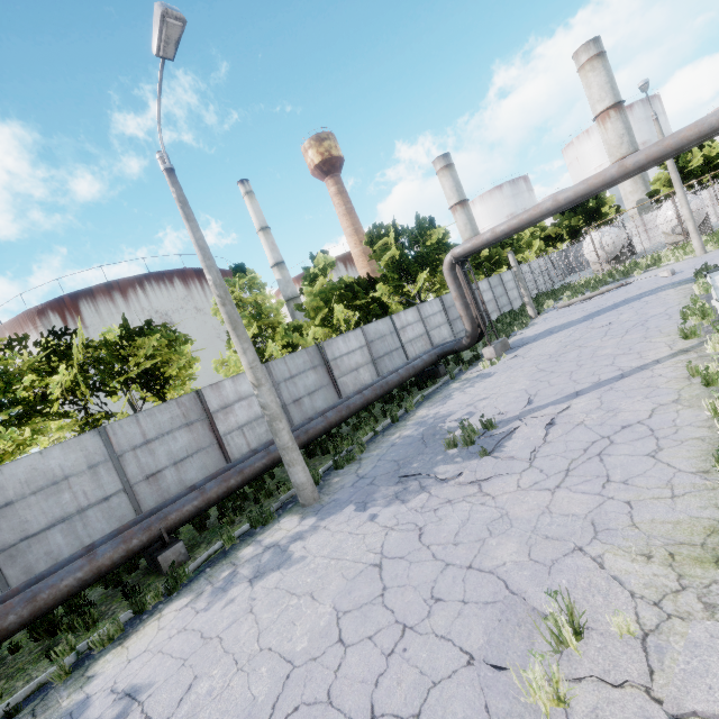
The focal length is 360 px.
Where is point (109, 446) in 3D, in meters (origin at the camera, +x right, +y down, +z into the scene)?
(-7.08, 2.47, 10.18)

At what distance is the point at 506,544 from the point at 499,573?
523mm

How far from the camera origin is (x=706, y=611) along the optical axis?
3.10m

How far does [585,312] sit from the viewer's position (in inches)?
730

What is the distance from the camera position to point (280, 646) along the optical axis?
4664mm

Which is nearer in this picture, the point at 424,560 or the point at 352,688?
the point at 352,688

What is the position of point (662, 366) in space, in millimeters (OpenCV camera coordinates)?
(7027, 169, 8344)

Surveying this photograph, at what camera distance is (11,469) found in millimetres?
8789

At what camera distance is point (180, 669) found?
16.4 feet

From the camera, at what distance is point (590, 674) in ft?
9.77

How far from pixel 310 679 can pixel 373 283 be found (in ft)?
81.3

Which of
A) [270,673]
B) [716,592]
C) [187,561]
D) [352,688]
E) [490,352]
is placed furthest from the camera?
[490,352]

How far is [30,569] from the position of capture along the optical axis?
8.69 metres

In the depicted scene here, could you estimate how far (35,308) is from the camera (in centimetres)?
6562

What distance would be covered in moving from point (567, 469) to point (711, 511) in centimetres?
196

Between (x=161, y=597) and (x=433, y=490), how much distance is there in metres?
5.74

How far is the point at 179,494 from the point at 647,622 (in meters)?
9.76

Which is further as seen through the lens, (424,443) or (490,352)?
(490,352)

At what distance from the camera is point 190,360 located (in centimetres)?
1535

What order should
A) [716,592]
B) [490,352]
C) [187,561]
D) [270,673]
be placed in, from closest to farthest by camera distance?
[716,592]
[270,673]
[187,561]
[490,352]

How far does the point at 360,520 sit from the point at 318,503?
1884 mm

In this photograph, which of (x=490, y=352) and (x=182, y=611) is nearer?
(x=182, y=611)

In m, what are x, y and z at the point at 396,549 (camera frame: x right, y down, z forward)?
(0.58, 3.00, 5.66)
